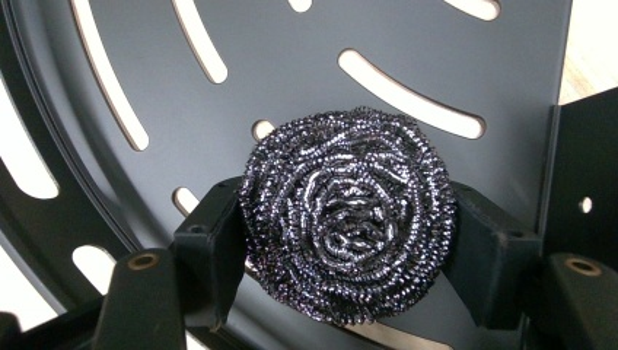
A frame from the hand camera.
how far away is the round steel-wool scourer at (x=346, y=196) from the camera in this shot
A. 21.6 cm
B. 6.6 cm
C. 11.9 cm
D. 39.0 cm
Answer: B.
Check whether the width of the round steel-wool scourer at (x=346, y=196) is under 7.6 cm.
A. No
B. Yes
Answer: B.
